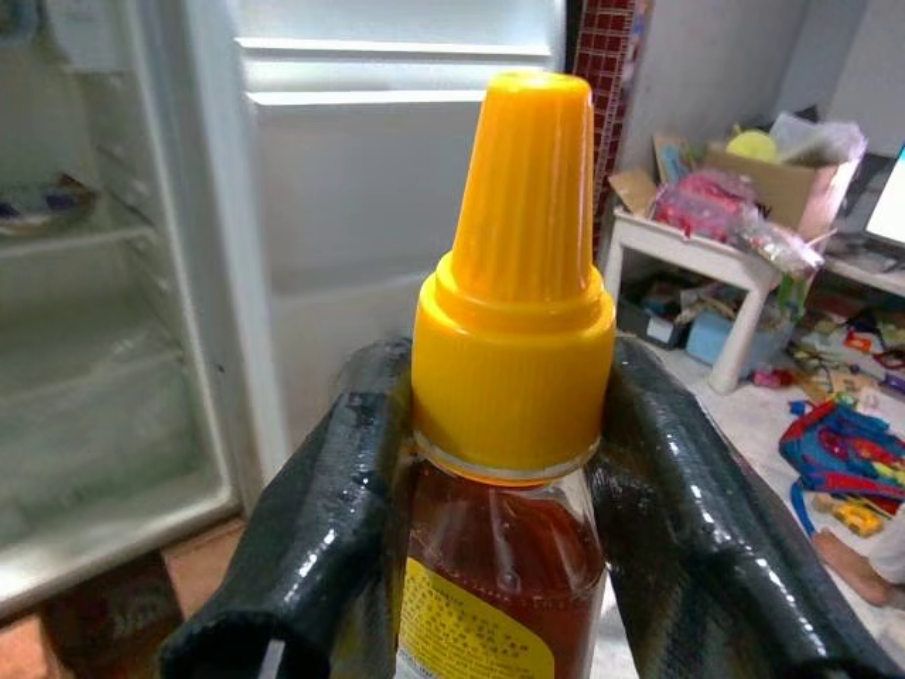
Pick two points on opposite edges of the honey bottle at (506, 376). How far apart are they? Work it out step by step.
Physical size ≈ 2.7 cm
Opposite edges: (412, 372), (607, 381)
Size in pixels = sqrt((607 - 412)^2 + (381 - 372)^2) = 195 px
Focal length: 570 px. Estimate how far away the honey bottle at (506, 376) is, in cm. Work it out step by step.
Distance from the camera = focal length * physical size / size in pixels = 570 * 2.7 / 195 = 7.9 cm
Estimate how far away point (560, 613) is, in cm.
8.6
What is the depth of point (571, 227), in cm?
6.7
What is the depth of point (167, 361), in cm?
74.4
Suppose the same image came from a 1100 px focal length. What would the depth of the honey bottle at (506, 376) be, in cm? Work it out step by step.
Distance from the camera = focal length * physical size / size in pixels = 1100 * 2.7 / 195 = 15.2 cm
